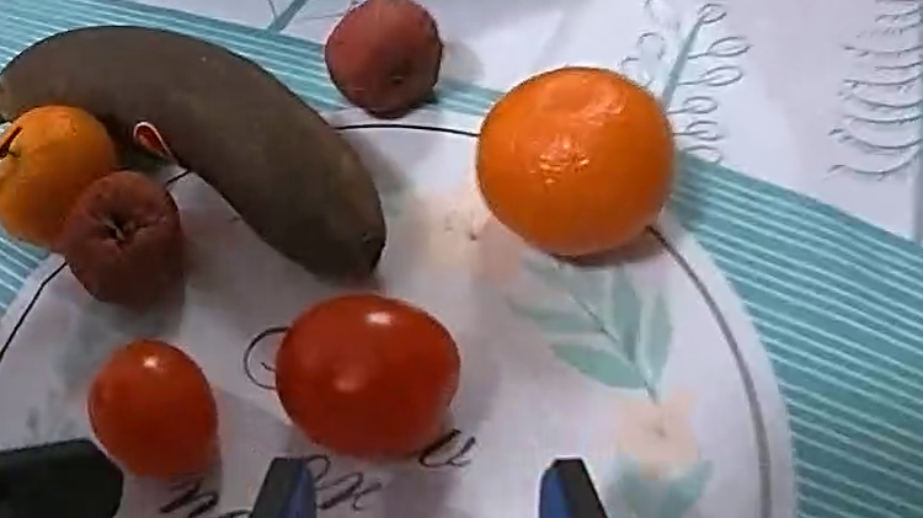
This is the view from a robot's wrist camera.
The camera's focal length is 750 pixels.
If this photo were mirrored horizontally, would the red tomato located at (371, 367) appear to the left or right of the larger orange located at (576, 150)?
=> Right.
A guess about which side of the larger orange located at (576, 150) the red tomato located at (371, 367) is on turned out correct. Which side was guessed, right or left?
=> Left.
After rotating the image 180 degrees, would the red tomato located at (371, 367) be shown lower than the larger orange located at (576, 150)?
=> No.
